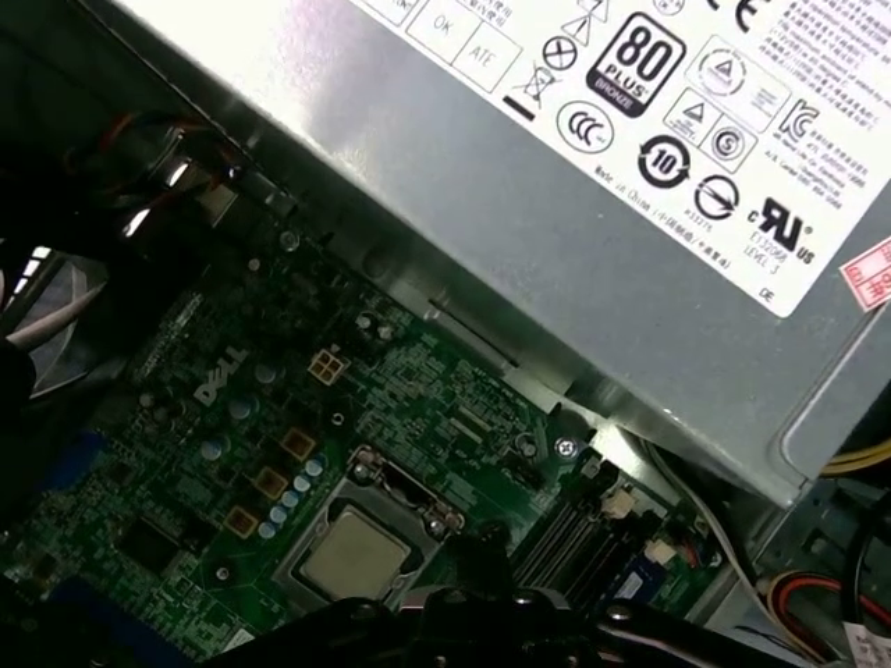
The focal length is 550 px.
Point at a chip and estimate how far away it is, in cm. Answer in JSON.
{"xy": [144, 543], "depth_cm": 21.1}
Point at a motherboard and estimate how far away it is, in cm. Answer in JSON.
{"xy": [288, 458], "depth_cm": 21.1}
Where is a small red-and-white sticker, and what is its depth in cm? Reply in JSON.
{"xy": [868, 272], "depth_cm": 7.1}
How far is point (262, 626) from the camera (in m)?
0.213
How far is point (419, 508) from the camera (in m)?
0.210
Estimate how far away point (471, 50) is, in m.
0.071
